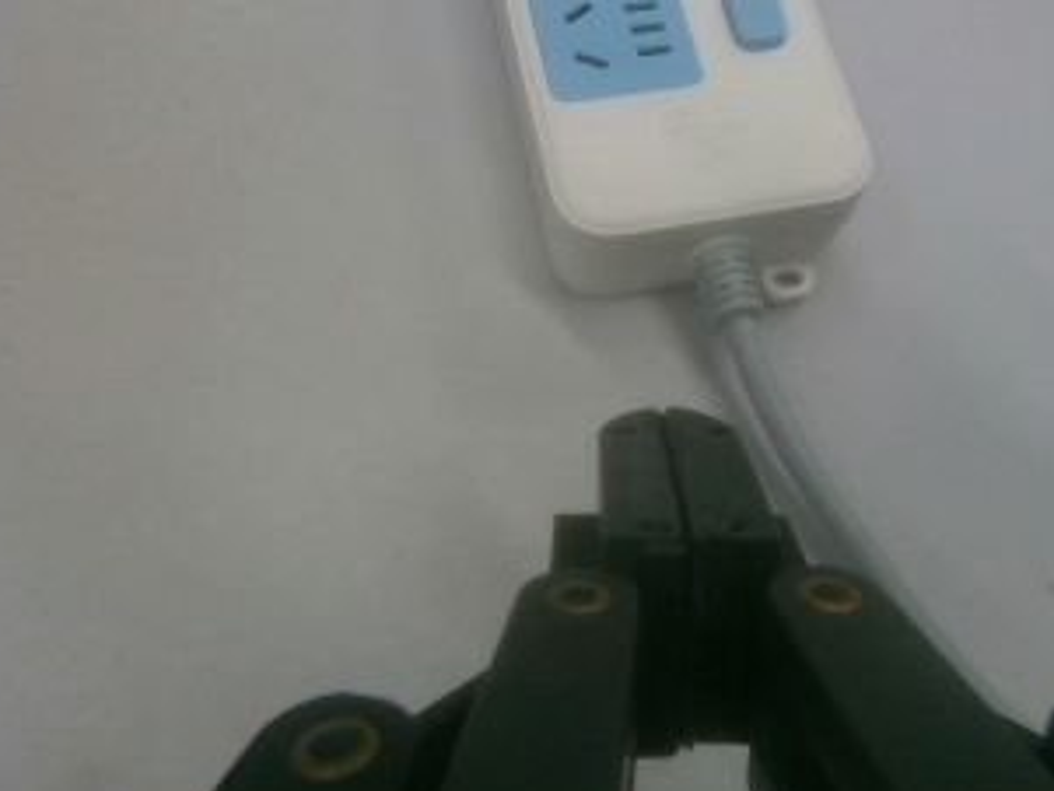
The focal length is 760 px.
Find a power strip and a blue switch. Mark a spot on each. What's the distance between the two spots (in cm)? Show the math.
Power strip: pixel (695, 141), depth: about 16.1 cm
Blue switch: pixel (751, 40), depth: about 16.8 cm
Offset across the image: about 2.9 cm
Depth offset = 16.8 - 16.1 = 0.7 cm
Distance = sqrt(offset across the image^2 + depth offset^2) = sqrt(2.9^2 + 0.7^2) = 3.0 cm
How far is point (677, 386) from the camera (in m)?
0.176
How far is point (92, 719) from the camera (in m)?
0.148
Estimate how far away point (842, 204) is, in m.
0.162
